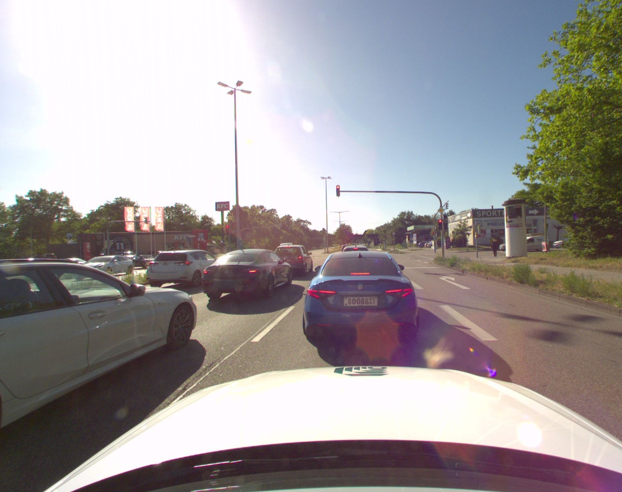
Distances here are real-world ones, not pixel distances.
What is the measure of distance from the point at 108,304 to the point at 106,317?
0.15m

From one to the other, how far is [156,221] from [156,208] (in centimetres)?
213

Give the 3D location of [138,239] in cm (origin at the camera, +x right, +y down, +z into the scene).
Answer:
(-3578, -136, 7473)

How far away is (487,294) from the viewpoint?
29.4ft

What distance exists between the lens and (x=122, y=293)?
4314mm

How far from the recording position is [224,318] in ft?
23.8

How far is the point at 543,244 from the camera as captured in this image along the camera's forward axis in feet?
94.3

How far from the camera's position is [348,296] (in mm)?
4764

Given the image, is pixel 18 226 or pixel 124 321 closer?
pixel 124 321

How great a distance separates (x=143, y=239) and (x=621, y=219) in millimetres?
79556

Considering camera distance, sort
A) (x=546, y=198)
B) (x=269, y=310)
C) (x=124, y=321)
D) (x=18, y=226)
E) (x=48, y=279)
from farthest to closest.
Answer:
(x=18, y=226), (x=546, y=198), (x=269, y=310), (x=124, y=321), (x=48, y=279)

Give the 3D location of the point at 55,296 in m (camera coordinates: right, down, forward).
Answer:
(-2.34, 0.46, 3.41)

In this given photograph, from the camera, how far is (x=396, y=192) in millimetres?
24017

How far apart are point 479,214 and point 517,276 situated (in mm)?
46515

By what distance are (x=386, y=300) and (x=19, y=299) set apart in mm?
4495

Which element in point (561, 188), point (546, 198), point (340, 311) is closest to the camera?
point (340, 311)

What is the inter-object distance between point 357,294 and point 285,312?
3311 millimetres

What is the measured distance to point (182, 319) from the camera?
5.33 m

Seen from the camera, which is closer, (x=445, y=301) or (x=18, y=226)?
(x=445, y=301)

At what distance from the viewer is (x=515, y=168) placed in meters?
23.1

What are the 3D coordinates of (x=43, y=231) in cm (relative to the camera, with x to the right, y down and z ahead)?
(-6004, -323, 8373)

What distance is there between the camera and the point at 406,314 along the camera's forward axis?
14.9ft
